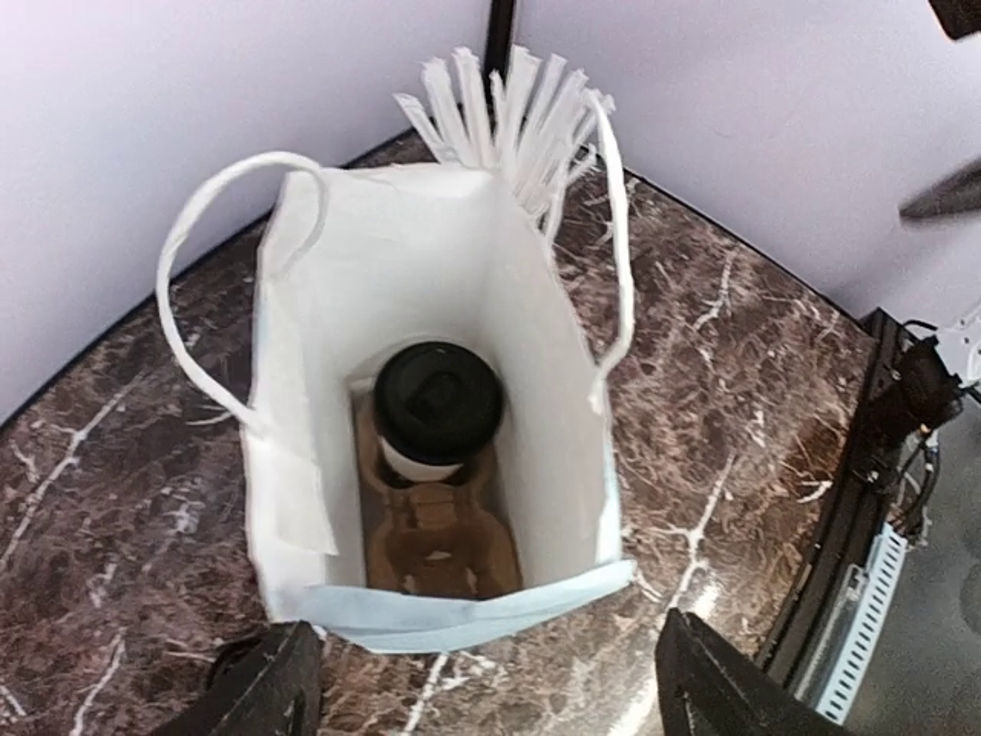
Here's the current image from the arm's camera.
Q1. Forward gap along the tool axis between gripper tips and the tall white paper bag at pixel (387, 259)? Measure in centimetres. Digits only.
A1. 24.3

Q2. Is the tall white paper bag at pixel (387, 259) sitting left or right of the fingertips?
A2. left

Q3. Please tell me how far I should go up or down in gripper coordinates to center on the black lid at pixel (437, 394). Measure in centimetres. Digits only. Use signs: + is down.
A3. 7.0

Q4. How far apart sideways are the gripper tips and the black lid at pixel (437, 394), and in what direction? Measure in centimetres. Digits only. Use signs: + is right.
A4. -3.1

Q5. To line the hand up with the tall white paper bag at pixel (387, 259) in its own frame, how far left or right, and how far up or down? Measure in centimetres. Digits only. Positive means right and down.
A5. [-5.8, -2.3]

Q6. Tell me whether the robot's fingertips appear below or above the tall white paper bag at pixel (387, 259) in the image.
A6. below

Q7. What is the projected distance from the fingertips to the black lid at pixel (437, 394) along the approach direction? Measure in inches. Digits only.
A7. 9.9

